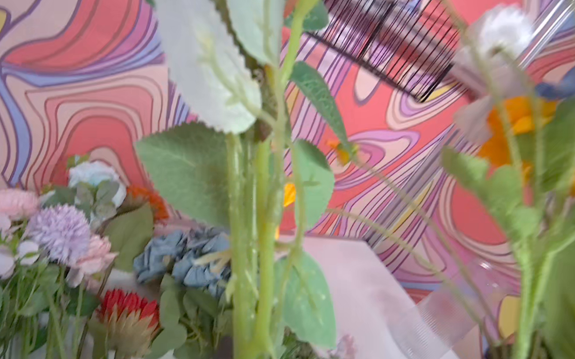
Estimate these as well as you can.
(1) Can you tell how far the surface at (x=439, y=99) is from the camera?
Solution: Approximately 29.1 in.
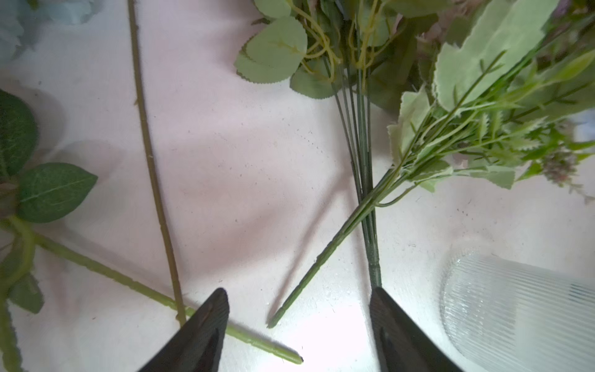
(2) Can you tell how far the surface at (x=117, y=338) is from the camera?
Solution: Approximately 5.1 in.
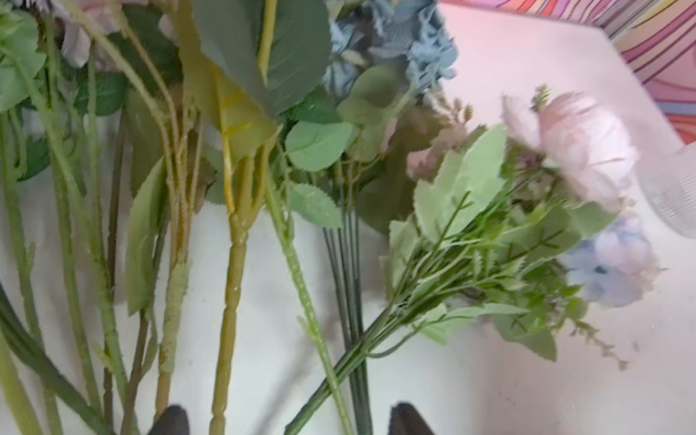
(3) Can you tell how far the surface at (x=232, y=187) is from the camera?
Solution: Approximately 8.2 in.
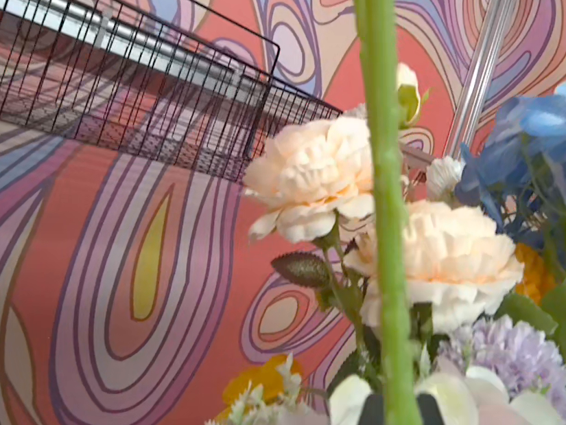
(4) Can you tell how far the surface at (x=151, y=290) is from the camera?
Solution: Approximately 23.6 in.
